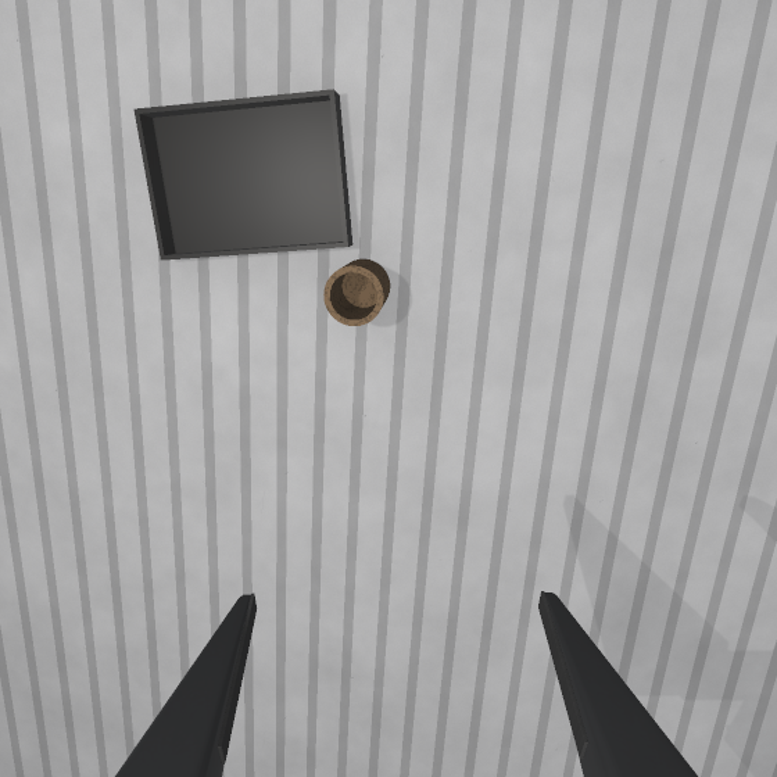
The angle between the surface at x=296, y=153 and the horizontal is 0°.
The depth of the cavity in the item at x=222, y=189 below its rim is 0.017 meters.
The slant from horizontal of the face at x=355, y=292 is 0°.
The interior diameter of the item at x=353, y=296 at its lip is 0.028 meters.
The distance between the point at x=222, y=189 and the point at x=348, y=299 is 0.106 meters.
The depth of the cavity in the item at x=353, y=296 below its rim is 0.046 meters.
